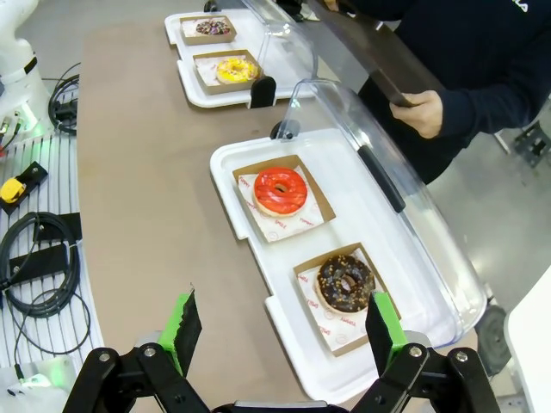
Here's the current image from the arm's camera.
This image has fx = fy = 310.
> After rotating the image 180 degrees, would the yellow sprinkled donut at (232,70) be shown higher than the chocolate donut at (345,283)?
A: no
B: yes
A
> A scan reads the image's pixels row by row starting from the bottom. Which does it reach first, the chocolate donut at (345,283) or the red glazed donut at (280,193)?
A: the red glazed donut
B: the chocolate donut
B
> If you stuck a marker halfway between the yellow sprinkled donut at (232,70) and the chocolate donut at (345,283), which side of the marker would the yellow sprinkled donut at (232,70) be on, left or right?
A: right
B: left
B
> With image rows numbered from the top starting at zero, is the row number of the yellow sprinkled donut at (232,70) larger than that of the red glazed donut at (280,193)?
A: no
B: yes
A
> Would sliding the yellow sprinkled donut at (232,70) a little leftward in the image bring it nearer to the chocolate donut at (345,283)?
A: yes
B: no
B
